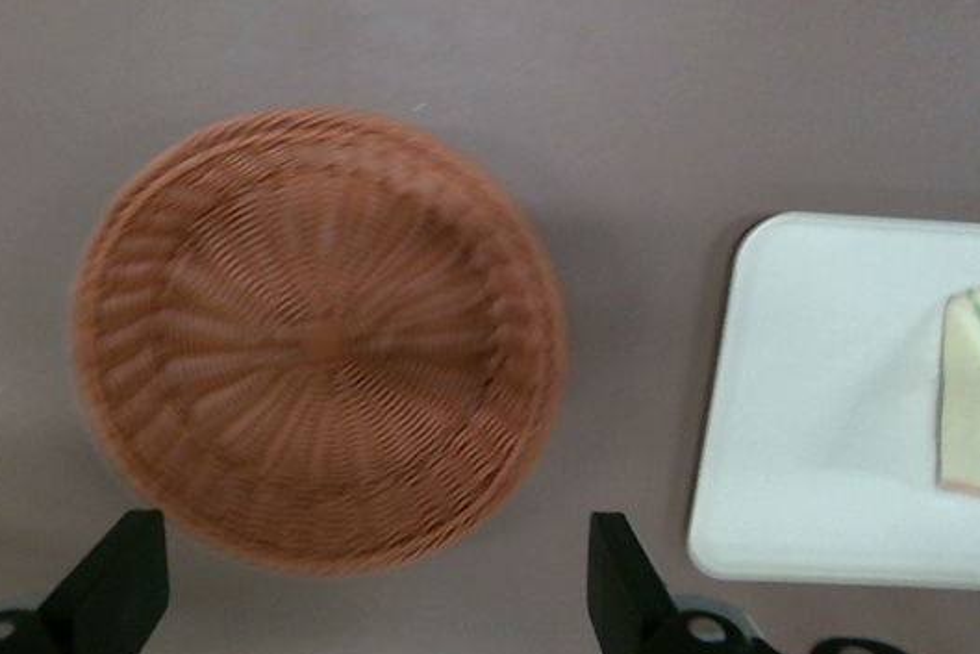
Robot, is the basket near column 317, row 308 under 700 millimetres from your finger tips?
A: Yes
B: No
-> A
